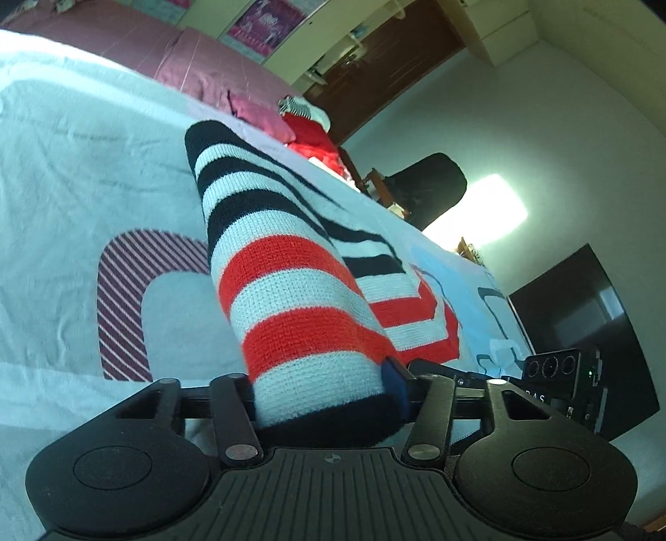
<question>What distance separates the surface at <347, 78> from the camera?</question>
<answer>Approximately 105.1in.</answer>
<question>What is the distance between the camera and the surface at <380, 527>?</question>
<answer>Approximately 1.8in.</answer>
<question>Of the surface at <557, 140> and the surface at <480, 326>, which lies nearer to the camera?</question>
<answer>The surface at <480, 326>.</answer>
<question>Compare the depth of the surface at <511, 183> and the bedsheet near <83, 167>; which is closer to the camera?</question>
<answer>The bedsheet near <83, 167>.</answer>
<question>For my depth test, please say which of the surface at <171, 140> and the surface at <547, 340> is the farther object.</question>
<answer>The surface at <547, 340>.</answer>
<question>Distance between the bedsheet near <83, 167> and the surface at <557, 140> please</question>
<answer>Approximately 120.4in.</answer>
